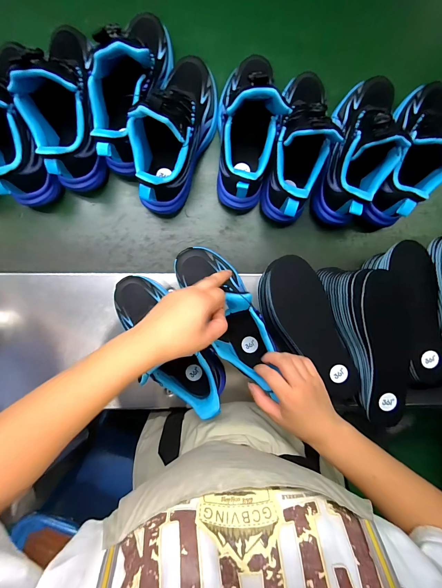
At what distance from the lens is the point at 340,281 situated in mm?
409

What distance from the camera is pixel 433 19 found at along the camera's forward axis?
22.19 inches

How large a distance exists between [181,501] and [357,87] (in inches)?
23.93

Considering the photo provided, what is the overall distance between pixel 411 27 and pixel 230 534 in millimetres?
937

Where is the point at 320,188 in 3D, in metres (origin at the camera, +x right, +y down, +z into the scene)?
(0.170, -0.182, 0.469)

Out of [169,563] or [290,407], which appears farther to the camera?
[290,407]

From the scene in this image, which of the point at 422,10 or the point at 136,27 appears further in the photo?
the point at 422,10

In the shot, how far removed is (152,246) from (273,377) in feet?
0.998

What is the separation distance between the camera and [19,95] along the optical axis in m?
0.374

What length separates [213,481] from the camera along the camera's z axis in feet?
0.688

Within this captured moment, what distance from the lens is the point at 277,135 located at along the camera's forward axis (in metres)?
0.388

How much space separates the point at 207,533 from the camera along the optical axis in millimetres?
183

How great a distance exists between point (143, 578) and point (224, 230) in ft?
1.433

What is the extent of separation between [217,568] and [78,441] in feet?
2.274

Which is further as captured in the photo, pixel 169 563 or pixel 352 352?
pixel 352 352

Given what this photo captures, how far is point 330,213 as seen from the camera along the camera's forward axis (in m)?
0.460

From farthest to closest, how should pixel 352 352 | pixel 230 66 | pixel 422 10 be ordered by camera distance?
pixel 422 10 → pixel 230 66 → pixel 352 352

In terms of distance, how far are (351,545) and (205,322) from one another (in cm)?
19.9

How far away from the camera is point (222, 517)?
0.192 m

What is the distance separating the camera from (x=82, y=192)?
48.1 centimetres

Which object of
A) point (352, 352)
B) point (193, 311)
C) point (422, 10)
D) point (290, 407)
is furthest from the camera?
point (422, 10)

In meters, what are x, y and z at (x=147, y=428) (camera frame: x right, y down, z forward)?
(-0.138, 0.253, 0.515)

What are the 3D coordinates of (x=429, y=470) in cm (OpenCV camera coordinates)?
(94.3, 80.2, 124.2)
